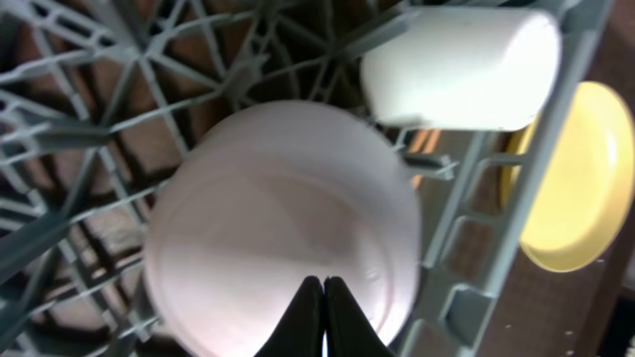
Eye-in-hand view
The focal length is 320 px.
How far is the yellow plate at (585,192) displaced sideways from the gripper fingers, in centimetres? Round it. Just the number. Count right as positive.

29

Along the direction of approach, how far does the yellow plate lie ahead of the tips, in centimetres? Round it. Just the number.

24

